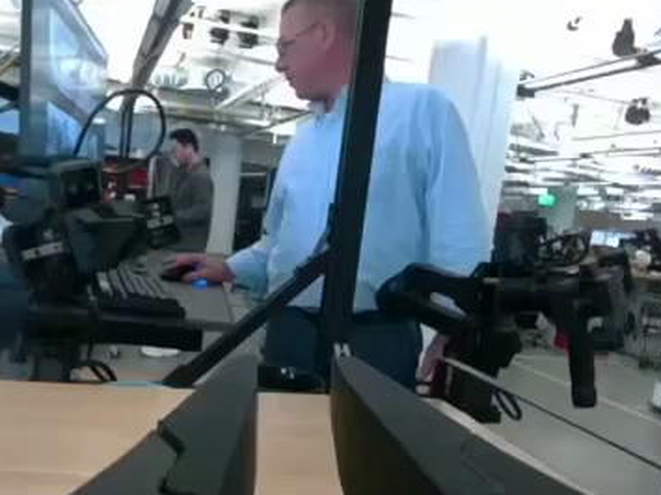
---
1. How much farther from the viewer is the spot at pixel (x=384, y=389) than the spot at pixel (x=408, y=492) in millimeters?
21 millimeters
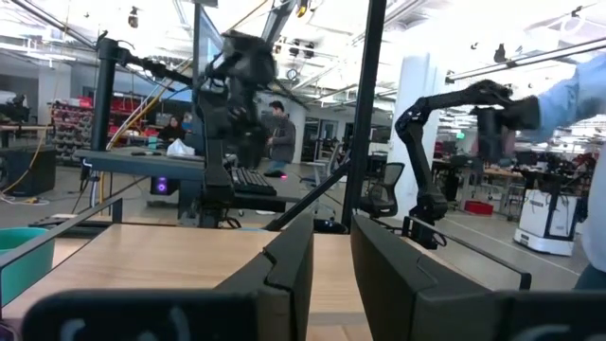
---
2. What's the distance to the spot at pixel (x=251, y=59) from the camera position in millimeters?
547 millimeters
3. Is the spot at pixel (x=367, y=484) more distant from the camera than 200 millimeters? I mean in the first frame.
nope
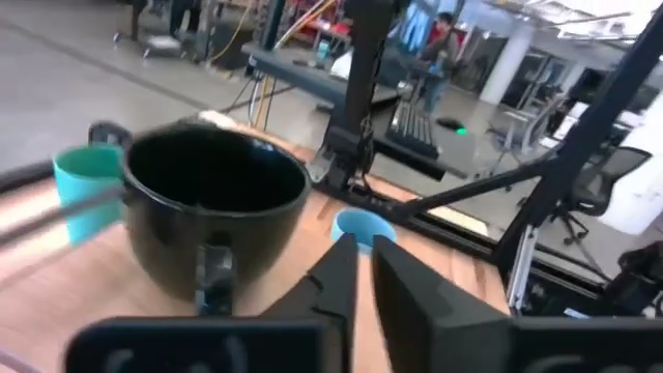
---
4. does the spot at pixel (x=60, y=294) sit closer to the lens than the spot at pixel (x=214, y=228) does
nope
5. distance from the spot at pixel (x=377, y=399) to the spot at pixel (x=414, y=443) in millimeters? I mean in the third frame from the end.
14 millimeters
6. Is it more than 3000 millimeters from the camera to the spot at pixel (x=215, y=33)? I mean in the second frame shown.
nope
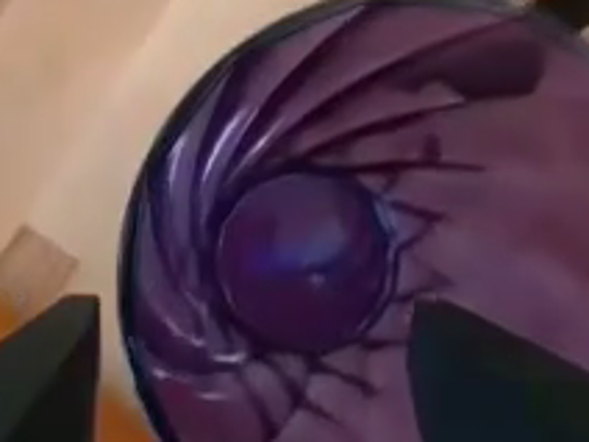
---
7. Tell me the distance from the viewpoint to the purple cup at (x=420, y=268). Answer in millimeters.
148 millimeters
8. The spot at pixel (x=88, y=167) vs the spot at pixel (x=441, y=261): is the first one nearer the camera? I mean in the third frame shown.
yep
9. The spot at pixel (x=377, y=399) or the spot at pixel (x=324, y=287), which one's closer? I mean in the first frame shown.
the spot at pixel (x=377, y=399)
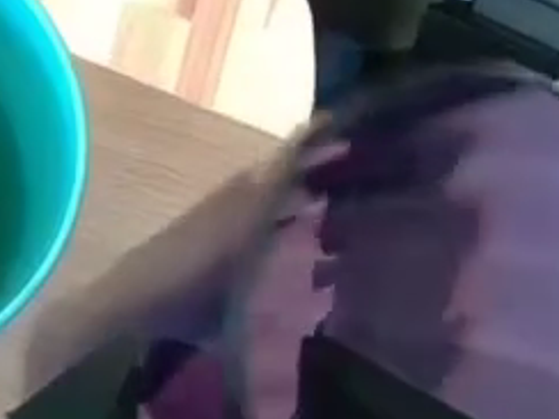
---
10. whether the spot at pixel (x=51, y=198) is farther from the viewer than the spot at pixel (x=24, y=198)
nope
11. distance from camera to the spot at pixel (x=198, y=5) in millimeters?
454 millimeters
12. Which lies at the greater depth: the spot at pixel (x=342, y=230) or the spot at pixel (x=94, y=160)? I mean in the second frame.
the spot at pixel (x=94, y=160)
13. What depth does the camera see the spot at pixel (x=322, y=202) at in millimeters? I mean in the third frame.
662 millimeters
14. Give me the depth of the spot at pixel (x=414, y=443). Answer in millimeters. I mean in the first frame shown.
72 millimeters
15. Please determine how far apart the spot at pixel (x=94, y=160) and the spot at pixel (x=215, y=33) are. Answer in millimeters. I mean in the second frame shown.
647 millimeters
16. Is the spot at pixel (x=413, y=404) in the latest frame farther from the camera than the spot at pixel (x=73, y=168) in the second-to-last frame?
nope
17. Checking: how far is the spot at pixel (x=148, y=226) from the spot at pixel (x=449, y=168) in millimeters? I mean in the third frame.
826 millimeters
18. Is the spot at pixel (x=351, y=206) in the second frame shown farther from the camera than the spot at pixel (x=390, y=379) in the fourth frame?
yep
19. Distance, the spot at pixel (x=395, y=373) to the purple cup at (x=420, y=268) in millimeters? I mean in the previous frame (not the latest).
17 millimeters
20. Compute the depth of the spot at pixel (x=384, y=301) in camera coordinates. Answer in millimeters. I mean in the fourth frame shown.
148 millimeters
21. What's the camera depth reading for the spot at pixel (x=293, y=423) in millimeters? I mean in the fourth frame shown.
146 millimeters
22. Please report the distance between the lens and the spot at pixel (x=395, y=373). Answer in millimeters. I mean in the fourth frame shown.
148 millimeters
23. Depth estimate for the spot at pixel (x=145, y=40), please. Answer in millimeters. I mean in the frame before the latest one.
294 millimeters
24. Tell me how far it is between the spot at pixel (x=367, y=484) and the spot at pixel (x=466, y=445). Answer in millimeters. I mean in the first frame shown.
17 millimeters
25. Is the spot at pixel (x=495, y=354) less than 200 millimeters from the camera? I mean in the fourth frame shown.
yep
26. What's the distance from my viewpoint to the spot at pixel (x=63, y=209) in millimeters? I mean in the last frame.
109 millimeters
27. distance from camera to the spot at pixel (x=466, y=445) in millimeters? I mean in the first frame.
73 millimeters
